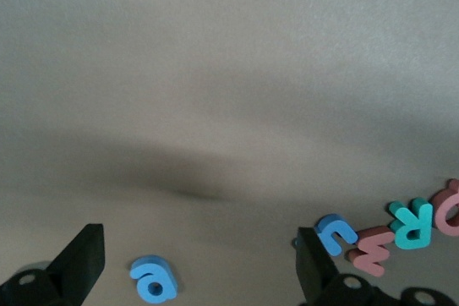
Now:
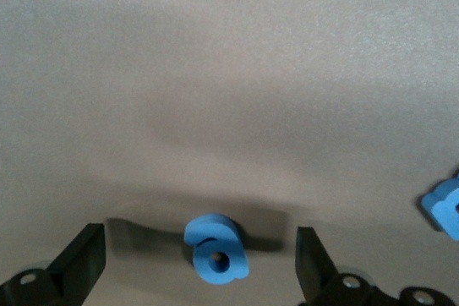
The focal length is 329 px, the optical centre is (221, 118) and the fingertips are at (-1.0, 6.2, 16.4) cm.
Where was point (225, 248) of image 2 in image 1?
[160, 280]
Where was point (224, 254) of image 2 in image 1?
[159, 284]
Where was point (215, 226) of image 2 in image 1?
[153, 265]
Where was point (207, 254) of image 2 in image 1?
[147, 284]
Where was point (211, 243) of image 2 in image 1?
[150, 276]
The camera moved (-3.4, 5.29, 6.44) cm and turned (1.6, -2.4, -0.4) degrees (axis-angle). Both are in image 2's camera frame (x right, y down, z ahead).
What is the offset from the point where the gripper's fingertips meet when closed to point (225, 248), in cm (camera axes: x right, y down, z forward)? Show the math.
In image 1: (160, 280)
Lens distortion: small
With the camera's turn undone = (160, 280) rotated by (-1.6, 2.4, 0.4) degrees = (172, 290)
Shift in x = 172 - 225 = -53 px
Pixels from centre = 172 - 221 = -49 px
Depth = (focal length · move right - pixels from centre · move ahead) / shift = (329 · (-3.4) - (-49) · 6.44) / (-53) = (-1118.6 - (-315.56)) / (-53) = -803.04 / (-53) = 15.2 cm
Right of the camera = (x - centre x) · depth / focal length = (225 - 221) · 15.2 / 329 = 0.2 cm
Down from the camera = (y - centre y) · depth / focal length = (248 - 118) · 15.2 / 329 = 6.0 cm
Offset = (right, down, depth) - fingertips = (0.2, 6.0, 15.2) - (-1.0, 6.2, 16.4) = (1.2, -0.2, -1.2) cm
Would the fingertips close on that exact spot? yes
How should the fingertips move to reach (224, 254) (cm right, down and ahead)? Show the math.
In image 1: (159, 284)
Lens distortion: small
With the camera's turn undone = (159, 284) rotated by (-1.6, 2.4, 0.4) degrees = (171, 294)
Shift in x = 171 - 224 = -53 px
Pixels from centre = 171 - 221 = -50 px
Depth = (focal length · move right - pixels from centre · move ahead) / shift = (329 · (-3.4) - (-50) · 6.44) / (-53) = (-1118.6 - (-322)) / (-53) = -796.6 / (-53) = 15.0 cm
Right of the camera = (x - centre x) · depth / focal length = (224 - 221) · 15.0 / 329 = 0.1 cm
Down from the camera = (y - centre y) · depth / focal length = (254 - 118) · 15.0 / 329 = 6.2 cm
Offset = (right, down, depth) - fingertips = (0.1, 6.2, 15.0) - (-1.0, 6.2, 16.4) = (1.1, 0.0, -1.4) cm
Would the fingertips close on that exact spot? yes
